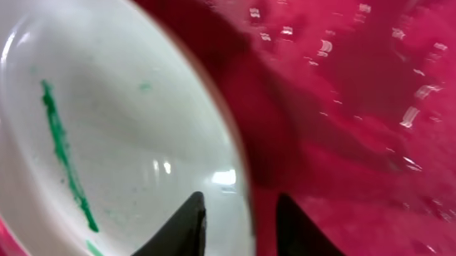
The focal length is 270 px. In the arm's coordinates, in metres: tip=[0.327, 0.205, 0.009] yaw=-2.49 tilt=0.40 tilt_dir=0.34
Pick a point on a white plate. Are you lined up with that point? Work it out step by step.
White plate: at (66, 34)
Spot straight below the gripper: (251, 186)
Gap right in the picture ≈ -0.091 m
Gap up in the picture ≈ 0.056 m
Picture right, in the arm's axes = (cos(yaw), sin(yaw)) = (cos(-2.49), sin(-2.49)) = (-0.795, -0.606)
Picture up, in the arm's axes = (-sin(yaw), cos(yaw)) = (0.606, -0.795)
Move = gap right × picture right + gap up × picture up = -0.091 × (-0.795, -0.606) + 0.056 × (0.606, -0.795) = (0.106, 0.011) m
New position = tip + move = (0.327, 0.205) + (0.106, 0.011) = (0.433, 0.216) m
Length of the move = √(0.106² + 0.011²) = 0.107 m
Lined up (within 0.02 m)? 0.107 ≥ 0.02, so no
